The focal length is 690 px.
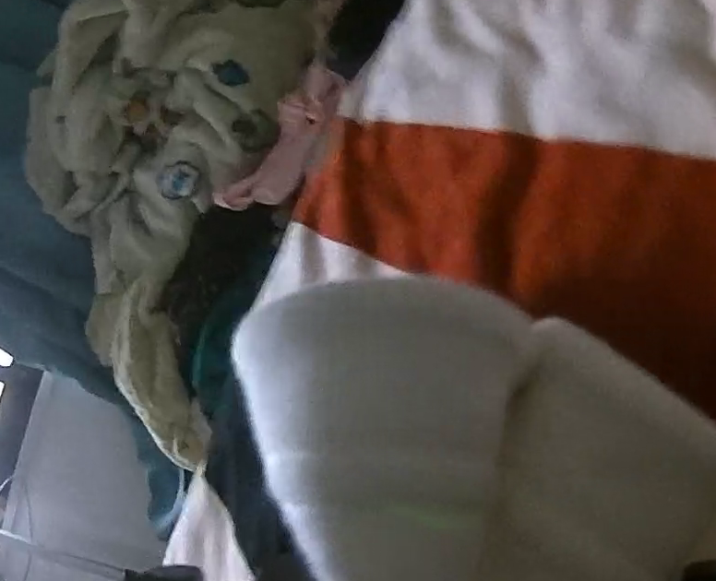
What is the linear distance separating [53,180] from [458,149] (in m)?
1.319

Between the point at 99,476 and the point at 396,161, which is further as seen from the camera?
the point at 99,476

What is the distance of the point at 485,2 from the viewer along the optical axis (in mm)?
390

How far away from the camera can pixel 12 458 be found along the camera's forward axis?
163.9cm

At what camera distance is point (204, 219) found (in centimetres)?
122.7

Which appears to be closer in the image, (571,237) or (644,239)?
(644,239)

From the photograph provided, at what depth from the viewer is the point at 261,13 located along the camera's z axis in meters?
1.144

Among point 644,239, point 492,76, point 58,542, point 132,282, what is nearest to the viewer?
point 644,239

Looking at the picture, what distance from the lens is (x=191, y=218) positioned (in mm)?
1237

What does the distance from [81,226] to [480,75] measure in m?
1.304

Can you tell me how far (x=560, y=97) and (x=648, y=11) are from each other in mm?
57

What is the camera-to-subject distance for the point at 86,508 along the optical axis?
1583 mm

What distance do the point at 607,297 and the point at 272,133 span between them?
1011mm

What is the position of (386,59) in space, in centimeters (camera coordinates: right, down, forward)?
(1.8, -17.1, 48.7)

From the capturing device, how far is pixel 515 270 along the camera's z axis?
27.1 cm

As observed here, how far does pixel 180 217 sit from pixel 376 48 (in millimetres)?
492

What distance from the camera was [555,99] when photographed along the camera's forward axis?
294 mm

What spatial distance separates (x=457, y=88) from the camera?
14.88 inches

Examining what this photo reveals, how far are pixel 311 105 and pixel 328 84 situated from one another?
1.80 inches

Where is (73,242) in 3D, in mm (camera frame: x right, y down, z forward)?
(-667, -125, 1509)

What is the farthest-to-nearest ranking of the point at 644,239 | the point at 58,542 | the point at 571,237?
the point at 58,542 → the point at 571,237 → the point at 644,239

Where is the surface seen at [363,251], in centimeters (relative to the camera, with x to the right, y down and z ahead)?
(0.3, -2.3, 40.4)

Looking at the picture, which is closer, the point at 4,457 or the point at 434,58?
the point at 434,58
